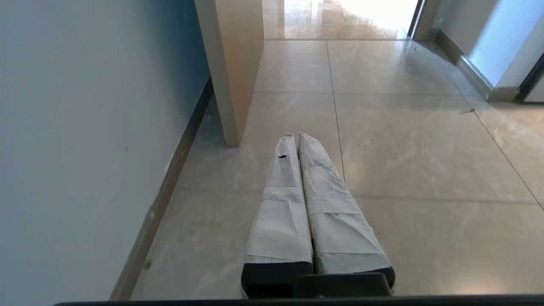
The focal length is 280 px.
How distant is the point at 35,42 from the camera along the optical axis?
17.73 inches

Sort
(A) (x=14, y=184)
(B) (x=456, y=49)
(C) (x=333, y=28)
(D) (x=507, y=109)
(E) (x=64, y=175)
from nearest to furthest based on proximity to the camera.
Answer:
(A) (x=14, y=184) < (E) (x=64, y=175) < (D) (x=507, y=109) < (B) (x=456, y=49) < (C) (x=333, y=28)

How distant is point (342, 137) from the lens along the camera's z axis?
1138 millimetres

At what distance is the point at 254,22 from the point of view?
137.1cm

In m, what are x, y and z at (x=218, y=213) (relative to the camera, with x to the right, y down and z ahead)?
(-0.174, 0.181, 0.903)

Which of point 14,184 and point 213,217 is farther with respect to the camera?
point 213,217

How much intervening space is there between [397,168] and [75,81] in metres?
0.983

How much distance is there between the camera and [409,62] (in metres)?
1.555

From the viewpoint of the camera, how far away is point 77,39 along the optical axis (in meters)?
0.537

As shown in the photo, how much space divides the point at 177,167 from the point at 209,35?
0.476m

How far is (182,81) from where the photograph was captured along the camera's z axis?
105.8 centimetres

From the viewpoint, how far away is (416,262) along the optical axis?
0.771 metres

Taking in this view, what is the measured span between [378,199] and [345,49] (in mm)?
1116

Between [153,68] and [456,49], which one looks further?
[456,49]

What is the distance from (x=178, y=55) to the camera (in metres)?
1.016

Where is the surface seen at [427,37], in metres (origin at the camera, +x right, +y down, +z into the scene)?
(0.973, -0.758, 1.725)

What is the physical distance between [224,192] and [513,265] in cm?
87.0

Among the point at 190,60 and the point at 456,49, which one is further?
the point at 456,49

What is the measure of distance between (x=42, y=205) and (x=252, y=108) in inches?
36.77

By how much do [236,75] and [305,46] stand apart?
895mm

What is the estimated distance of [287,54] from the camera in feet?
5.488

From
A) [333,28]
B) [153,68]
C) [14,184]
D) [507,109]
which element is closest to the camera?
[14,184]

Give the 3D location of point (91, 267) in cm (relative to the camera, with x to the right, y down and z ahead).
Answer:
(-39.1, 23.8, 59.8)
